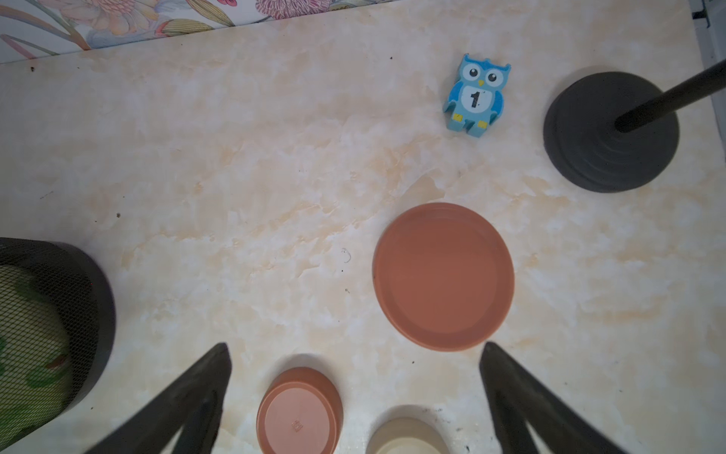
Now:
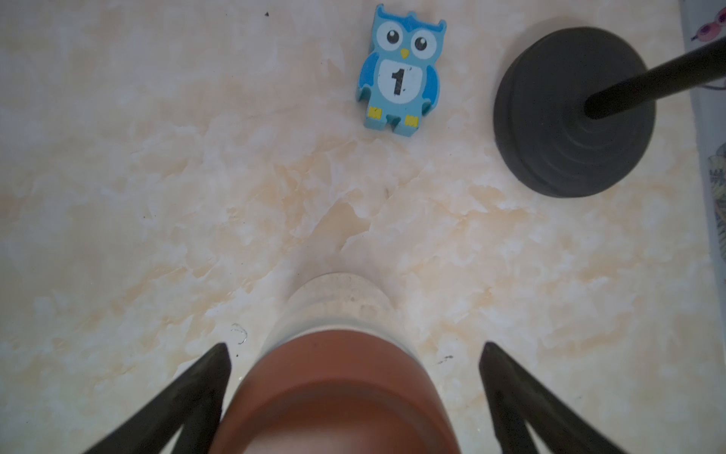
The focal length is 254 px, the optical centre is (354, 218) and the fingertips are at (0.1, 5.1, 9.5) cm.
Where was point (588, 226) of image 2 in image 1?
[623, 217]
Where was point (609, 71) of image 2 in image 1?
[635, 100]
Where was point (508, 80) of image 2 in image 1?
[555, 104]
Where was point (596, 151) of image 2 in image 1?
[626, 155]
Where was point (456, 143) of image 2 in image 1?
[513, 144]
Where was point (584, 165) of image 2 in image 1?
[617, 165]
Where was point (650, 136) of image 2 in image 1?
[675, 148]
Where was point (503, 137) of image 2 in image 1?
[550, 142]
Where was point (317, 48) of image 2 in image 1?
[420, 79]
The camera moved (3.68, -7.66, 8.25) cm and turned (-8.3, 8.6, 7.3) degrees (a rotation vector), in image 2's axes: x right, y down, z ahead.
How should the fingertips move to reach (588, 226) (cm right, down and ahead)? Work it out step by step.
Same point in image 1: (623, 217)
Lens distortion: small
Corrected for the turn = (623, 217) rotated by (8.3, -8.6, -7.3) degrees = (553, 154)
Shift in y = 154 - 226 = -72 px
Pixels from centre = 154 - 218 = -64 px
Depth = (focal length · move down - pixels from centre · move ahead) / shift = (254 · (-7.66) - (-64) · 8.25) / (-72) = (-1945.64 - (-528)) / (-72) = -1417.64 / (-72) = 19.7 cm
Right of the camera = (x - centre x) · depth / focal length = (588 - 354) · 19.7 / 254 = 18.1 cm
Down from the camera = (y - centre y) · depth / focal length = (226 - 218) · 19.7 / 254 = 0.6 cm
From the fingertips = (right, down, depth) - fingertips = (18.1, 0.6, 19.7) - (0.1, 5.1, 9.5) = (18.0, -4.5, 10.2) cm
If I closed now, would that point be between the fingertips? no
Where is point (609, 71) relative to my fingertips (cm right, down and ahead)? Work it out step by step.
Same point in image 1: (635, 100)
Lens distortion: small
Corrected for the turn = (635, 100) rotated by (8.3, -8.6, -7.3) degrees = (563, 41)
Shift in x = 563 - 609 = -46 px
Pixels from centre = 563 - 354 = 209 px
Depth = (focal length · move right - pixels from centre · move ahead) / shift = (254 · 3.68 - 209 · 8.25) / (-46) = (934.72 - 1724.25) / (-46) = -789.53 / (-46) = 17.2 cm
Right of the camera ≈ 17.4 cm
Down from the camera ≈ -9.3 cm
From the fingertips = (right, down, depth) - fingertips = (17.4, -9.3, 17.2) - (0.1, 5.1, 9.5) = (17.3, -14.4, 7.7) cm
If I closed now, would that point be between the fingertips? no
